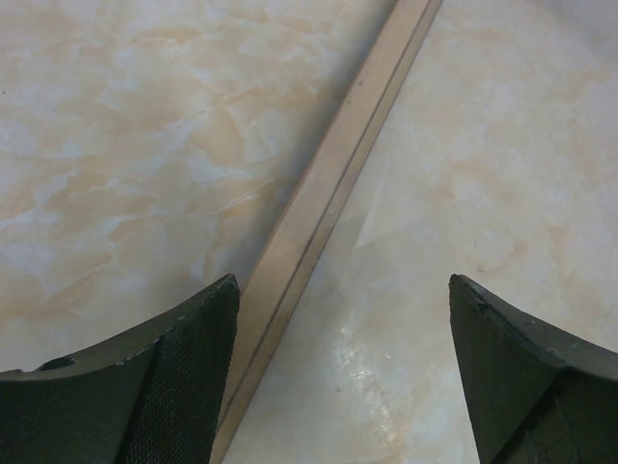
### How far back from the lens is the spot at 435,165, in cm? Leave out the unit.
21.9

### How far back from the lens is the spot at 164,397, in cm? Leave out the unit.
8.9

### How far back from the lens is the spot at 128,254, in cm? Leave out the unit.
16.6

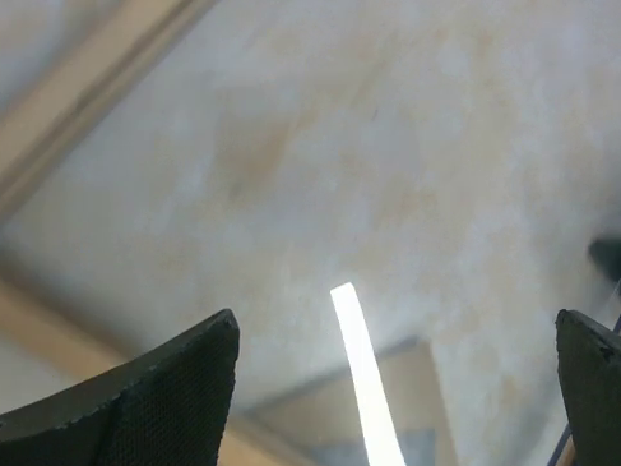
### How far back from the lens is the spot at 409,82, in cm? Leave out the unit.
30.6

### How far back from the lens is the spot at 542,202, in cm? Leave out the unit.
34.2

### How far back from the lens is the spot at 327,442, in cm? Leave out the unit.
27.3

